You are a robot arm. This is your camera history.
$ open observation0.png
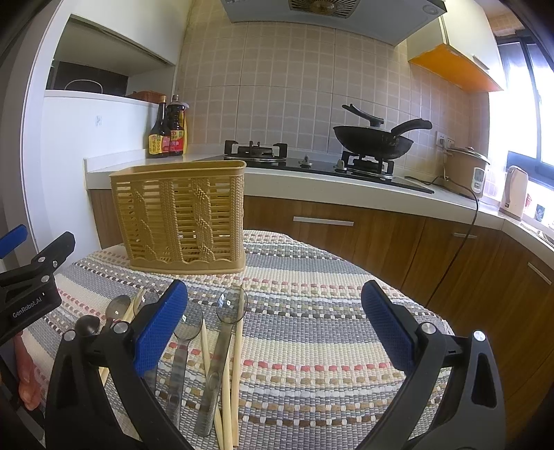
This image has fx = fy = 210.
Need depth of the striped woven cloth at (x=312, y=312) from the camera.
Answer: Roughly 234 mm.
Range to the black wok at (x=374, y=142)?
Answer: Roughly 608 mm.
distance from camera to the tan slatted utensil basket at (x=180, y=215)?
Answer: Roughly 246 mm.
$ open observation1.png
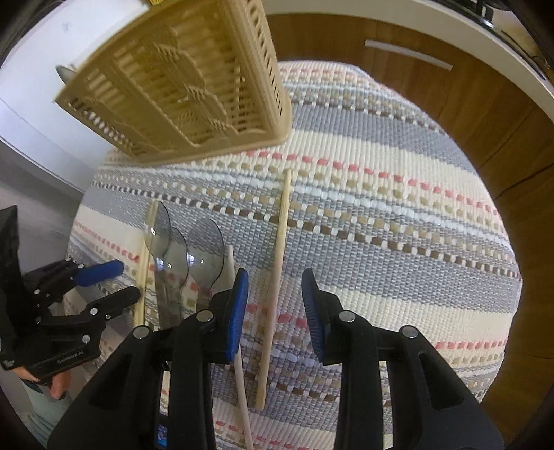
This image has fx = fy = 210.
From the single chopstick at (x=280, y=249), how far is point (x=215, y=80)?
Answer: Roughly 128 mm.
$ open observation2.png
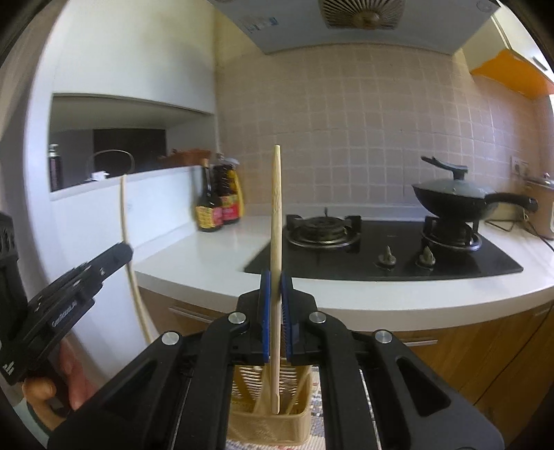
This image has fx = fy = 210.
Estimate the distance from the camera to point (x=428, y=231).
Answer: Roughly 519 mm.
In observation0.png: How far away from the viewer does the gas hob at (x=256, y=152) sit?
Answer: Roughly 698 mm.
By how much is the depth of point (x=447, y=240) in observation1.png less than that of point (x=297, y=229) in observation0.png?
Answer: 370 mm.
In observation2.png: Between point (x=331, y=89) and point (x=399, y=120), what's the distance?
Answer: Roughly 306 mm.
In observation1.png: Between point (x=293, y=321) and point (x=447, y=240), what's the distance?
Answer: Roughly 140 mm.
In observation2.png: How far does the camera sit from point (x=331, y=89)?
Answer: Roughly 720 mm.
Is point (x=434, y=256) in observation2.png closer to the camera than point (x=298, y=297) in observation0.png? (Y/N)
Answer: N.
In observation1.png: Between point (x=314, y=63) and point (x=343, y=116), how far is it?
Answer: Roughly 101 mm.
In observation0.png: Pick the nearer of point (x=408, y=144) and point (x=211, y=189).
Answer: Point (x=211, y=189).
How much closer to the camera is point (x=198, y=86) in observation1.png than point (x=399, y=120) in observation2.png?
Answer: 562 mm.
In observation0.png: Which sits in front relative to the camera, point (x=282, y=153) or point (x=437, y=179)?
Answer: Point (x=282, y=153).
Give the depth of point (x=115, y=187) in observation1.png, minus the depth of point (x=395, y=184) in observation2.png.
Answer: -536 mm.
